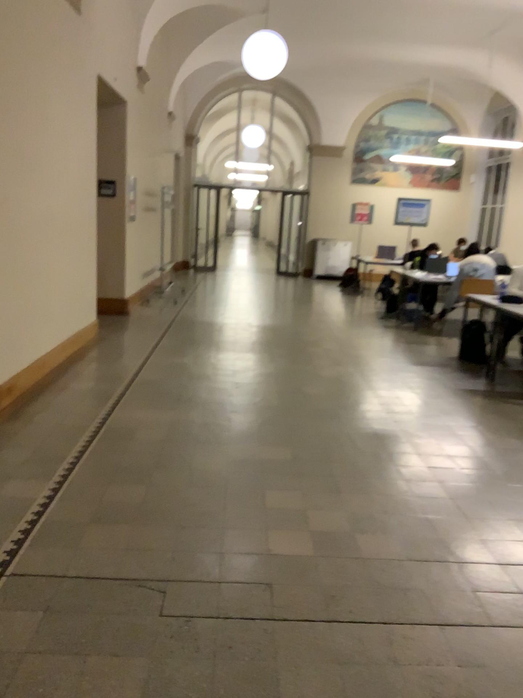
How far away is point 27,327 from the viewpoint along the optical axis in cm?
409

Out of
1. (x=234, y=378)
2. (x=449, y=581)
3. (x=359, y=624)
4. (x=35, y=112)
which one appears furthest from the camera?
(x=234, y=378)

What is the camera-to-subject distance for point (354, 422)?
409 cm

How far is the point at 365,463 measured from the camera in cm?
341

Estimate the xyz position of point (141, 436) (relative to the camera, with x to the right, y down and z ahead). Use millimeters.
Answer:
(-727, 580, 3572)

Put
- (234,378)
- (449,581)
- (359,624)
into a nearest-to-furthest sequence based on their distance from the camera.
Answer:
(359,624) < (449,581) < (234,378)

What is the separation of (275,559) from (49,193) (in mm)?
3191

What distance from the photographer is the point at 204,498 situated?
2.86 m

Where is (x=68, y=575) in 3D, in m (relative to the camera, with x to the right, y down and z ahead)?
(-0.72, 0.88, 2.19)

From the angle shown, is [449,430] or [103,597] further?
[449,430]

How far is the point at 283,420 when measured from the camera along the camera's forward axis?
4.04 metres

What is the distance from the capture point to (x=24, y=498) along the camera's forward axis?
2.73 meters

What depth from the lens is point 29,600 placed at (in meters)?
2.05

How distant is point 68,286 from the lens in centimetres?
486

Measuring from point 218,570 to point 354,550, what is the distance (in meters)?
0.60

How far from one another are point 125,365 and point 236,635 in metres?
3.32

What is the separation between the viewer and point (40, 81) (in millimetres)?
4008

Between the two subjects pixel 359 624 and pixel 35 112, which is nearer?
pixel 359 624

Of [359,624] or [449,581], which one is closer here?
[359,624]

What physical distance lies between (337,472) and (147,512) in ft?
3.69

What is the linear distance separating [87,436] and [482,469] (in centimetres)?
235

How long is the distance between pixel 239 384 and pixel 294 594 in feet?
8.68

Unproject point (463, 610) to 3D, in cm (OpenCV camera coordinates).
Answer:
(75, 99, 215)
